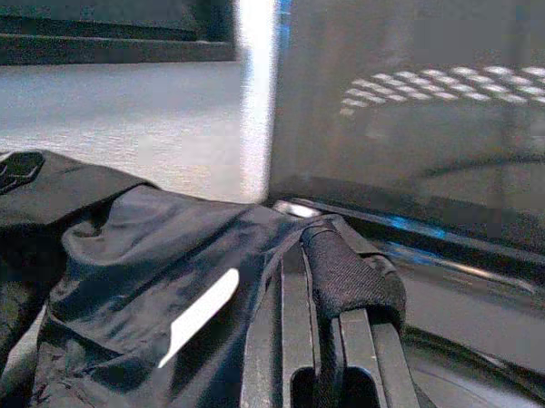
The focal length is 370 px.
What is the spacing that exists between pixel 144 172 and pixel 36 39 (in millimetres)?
174

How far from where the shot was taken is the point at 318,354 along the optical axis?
7.1 centimetres

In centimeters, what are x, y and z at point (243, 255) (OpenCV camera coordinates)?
(-1.0, 1.8, 12.8)

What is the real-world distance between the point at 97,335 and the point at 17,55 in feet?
0.977

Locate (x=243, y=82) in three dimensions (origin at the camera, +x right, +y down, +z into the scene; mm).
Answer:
(-43, -183, 553)

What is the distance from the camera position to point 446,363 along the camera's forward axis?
0.332 m

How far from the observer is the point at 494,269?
11.32 inches

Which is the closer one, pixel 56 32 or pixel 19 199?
pixel 19 199

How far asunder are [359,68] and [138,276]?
0.857 feet

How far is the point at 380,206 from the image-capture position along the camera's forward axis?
1.132ft

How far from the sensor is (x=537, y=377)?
0.296 m

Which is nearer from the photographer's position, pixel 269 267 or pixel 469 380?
pixel 269 267

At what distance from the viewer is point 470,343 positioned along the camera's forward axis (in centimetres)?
31.6

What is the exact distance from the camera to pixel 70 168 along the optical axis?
20.0 centimetres

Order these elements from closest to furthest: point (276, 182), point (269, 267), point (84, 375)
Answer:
1. point (269, 267)
2. point (84, 375)
3. point (276, 182)

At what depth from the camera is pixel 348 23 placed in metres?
0.312

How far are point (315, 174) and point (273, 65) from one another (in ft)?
0.373

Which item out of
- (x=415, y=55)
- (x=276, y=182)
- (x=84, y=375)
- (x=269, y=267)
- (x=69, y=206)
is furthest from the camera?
(x=276, y=182)

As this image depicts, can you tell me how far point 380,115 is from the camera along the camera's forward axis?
12.68 inches

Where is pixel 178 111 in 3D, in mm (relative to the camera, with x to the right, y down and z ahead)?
(-122, -120, 474)

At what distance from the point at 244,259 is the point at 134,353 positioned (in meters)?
0.053

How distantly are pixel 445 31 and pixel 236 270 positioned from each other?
257 mm

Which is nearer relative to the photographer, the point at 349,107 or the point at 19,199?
the point at 19,199
